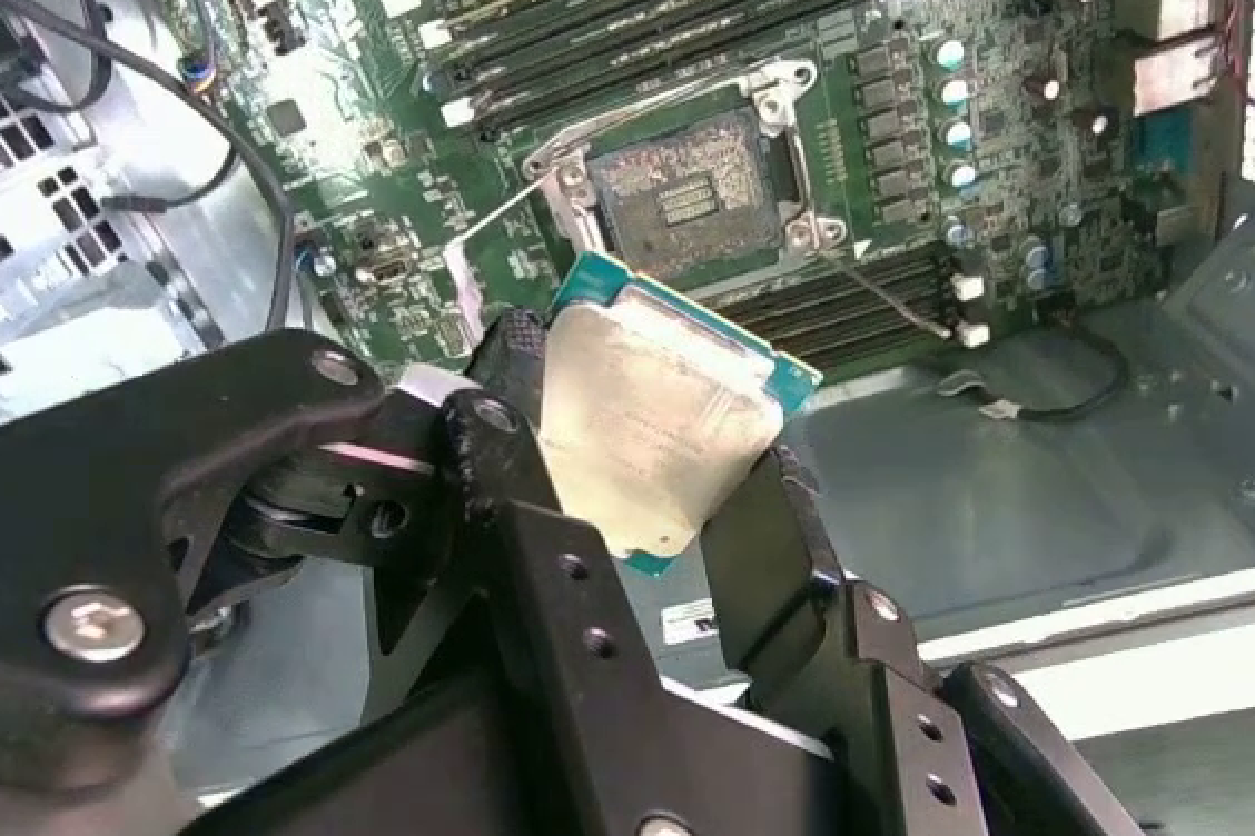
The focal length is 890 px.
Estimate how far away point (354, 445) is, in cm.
10.3
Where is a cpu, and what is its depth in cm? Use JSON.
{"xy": [657, 416], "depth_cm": 14.6}
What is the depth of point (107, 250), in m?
0.323
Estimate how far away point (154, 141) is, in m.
0.317
